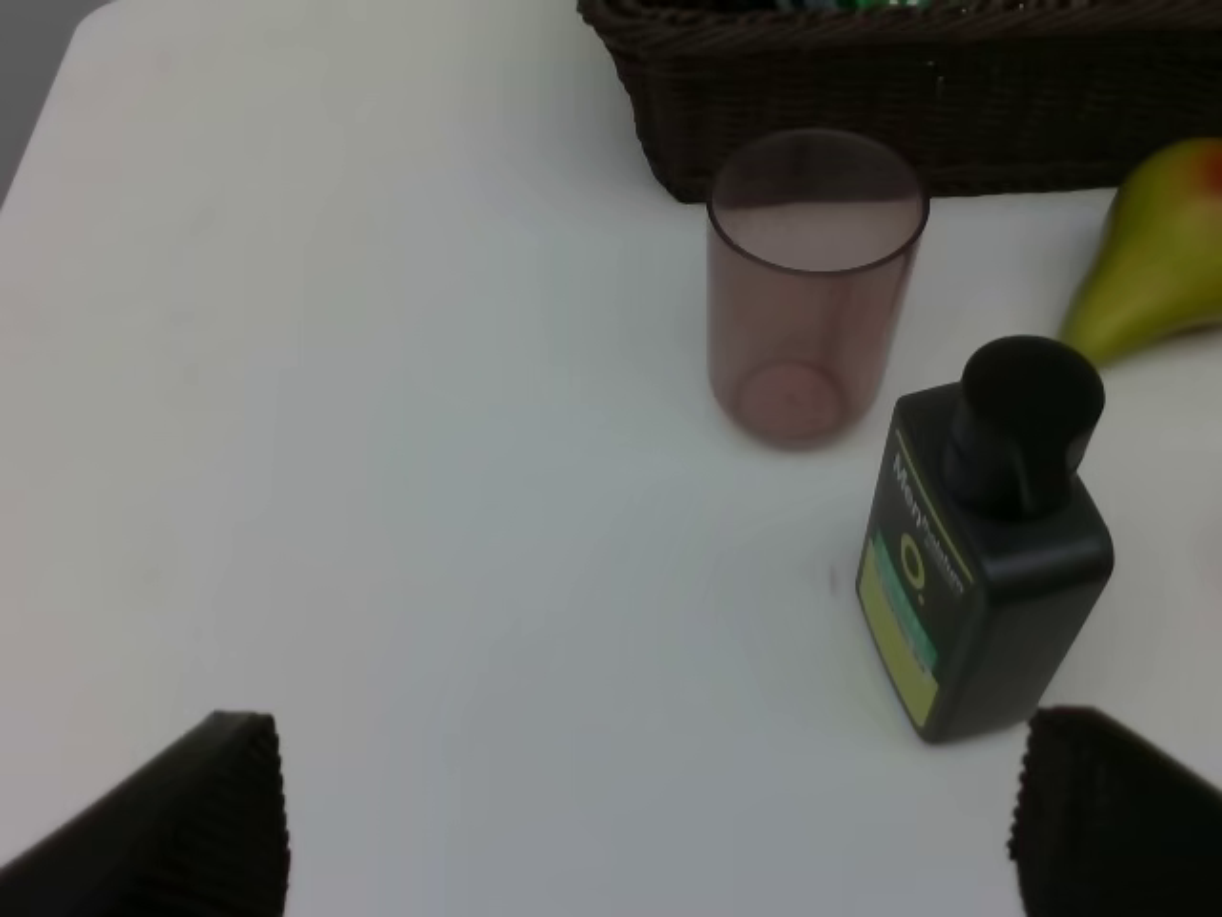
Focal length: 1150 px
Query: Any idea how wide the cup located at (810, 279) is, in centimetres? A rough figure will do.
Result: 6
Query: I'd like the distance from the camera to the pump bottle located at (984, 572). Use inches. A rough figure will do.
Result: 11
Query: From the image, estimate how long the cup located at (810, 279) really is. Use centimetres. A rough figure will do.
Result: 11
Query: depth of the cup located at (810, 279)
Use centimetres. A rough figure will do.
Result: 33
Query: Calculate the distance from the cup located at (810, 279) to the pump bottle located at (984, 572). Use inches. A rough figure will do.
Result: 4
